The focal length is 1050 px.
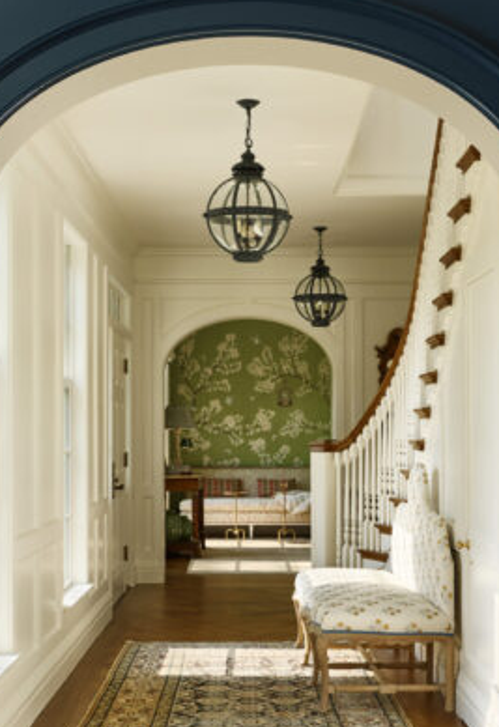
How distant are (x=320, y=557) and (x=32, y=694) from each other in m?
3.30

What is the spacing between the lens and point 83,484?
6.92 m

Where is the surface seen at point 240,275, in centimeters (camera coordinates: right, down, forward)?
(-9, -83, 1000)

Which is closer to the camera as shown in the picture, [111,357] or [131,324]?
[111,357]

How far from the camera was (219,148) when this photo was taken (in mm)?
6637

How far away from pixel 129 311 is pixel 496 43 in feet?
22.7

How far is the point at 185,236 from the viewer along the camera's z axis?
943cm

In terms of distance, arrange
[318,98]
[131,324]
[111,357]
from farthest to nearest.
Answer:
[131,324], [111,357], [318,98]

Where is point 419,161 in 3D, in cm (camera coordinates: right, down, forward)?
(122, -145, 764)

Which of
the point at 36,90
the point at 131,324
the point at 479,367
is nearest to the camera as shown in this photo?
the point at 36,90

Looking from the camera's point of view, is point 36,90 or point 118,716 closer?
point 36,90

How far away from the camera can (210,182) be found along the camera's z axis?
7.46m

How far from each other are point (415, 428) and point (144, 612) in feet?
9.77

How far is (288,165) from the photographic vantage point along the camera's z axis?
7128 millimetres

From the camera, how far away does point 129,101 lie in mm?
5695

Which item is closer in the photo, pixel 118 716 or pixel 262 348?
pixel 118 716

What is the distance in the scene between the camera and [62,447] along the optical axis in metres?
6.05

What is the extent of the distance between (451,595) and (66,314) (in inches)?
123

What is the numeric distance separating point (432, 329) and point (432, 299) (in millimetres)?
176

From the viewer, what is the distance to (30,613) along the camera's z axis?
16.6 ft

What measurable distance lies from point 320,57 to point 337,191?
481 centimetres

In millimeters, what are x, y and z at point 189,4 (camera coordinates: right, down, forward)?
(-162, -972, 2918)

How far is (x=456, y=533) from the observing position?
5209 mm
